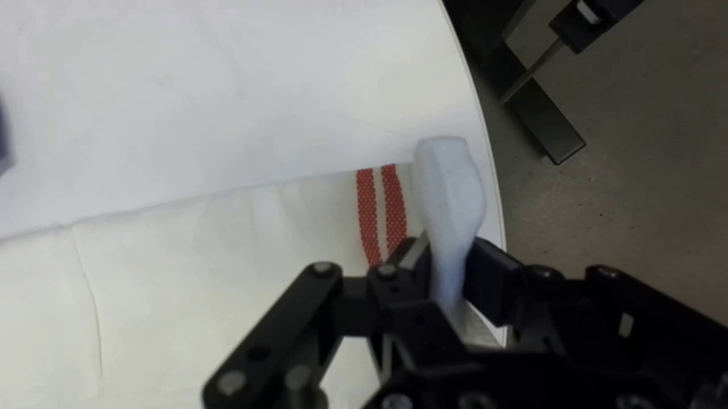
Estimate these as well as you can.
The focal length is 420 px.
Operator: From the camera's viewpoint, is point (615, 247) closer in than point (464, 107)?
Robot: No
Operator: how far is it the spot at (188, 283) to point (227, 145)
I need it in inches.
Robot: 3.9
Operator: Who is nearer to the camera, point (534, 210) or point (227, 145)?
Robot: point (227, 145)
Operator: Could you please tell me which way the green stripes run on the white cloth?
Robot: The stripes on the cloth are actually red rather than green, and they run across its width near one end.
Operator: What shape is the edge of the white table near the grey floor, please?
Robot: The edge of the table is curved.
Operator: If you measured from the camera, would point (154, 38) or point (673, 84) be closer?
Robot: point (154, 38)
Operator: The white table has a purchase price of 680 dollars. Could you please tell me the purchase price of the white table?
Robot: The purchase price of the white table is 680 dollars.
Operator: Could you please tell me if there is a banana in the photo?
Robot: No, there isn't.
